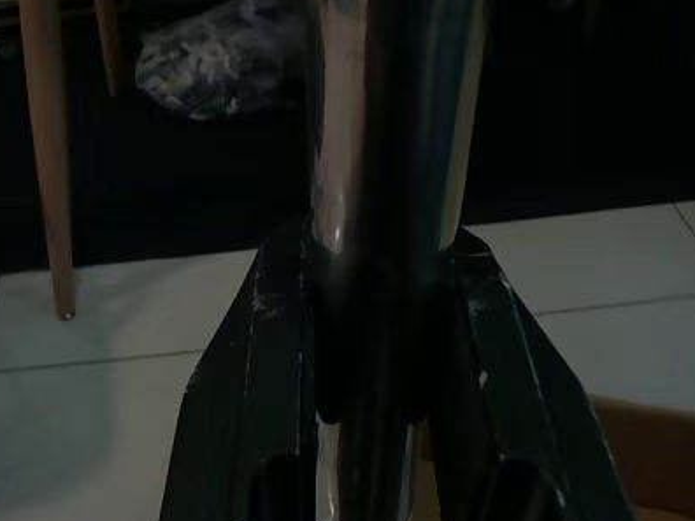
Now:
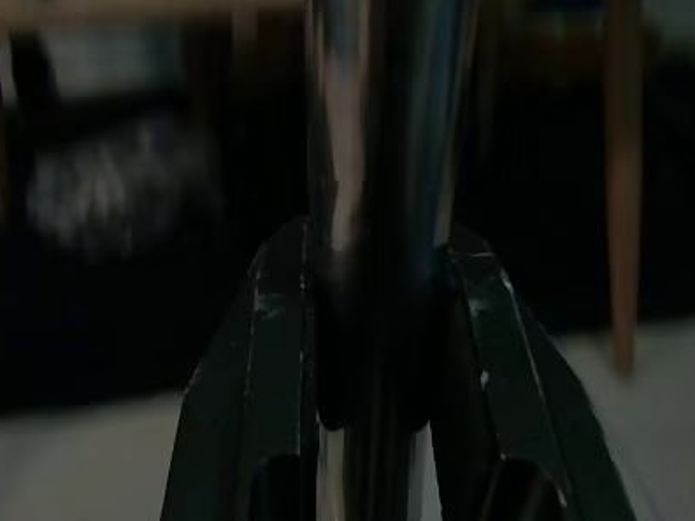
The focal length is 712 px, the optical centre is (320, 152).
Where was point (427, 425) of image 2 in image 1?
on the gripper
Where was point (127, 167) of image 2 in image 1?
[232, 41]
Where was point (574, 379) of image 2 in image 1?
on the gripper
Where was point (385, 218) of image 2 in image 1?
on the gripper
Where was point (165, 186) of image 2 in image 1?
[269, 57]
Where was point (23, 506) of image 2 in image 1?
[144, 325]
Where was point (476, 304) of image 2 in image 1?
on the gripper
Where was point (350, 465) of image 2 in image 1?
on the gripper
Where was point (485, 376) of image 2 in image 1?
on the gripper
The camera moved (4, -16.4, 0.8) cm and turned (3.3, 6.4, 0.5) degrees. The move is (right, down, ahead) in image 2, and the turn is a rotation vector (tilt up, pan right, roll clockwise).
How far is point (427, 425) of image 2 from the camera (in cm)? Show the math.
Match in image 1: it moves with the camera, so can't triangulate
Depth ≈ 8.6 cm
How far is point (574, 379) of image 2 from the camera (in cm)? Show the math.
Match in image 1: it moves with the camera, so can't triangulate
Depth ≈ 7.8 cm
